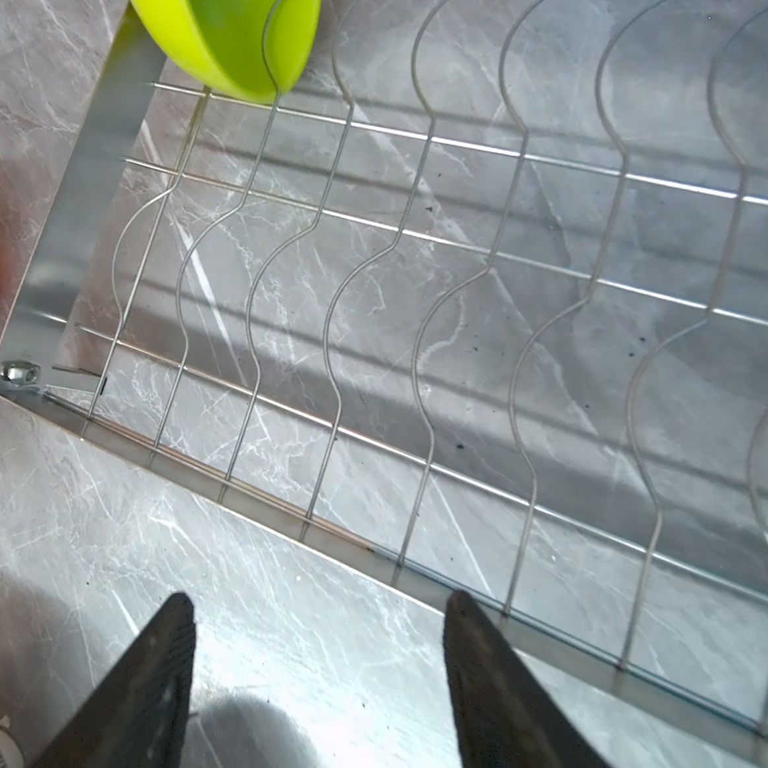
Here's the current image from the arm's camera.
how far ahead of the gripper tips is the dish rack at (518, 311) along its axis
Answer in cm.

I'd say 13.9 cm.

Give the vertical distance between the gripper's pointing direction and the dish rack in the hand-mounted camera view. Answer in cm.

Approximately 1.4 cm up.

How far sideways must you move the gripper to be aligned with the dish rack in cm?

9.5 cm right, roughly.

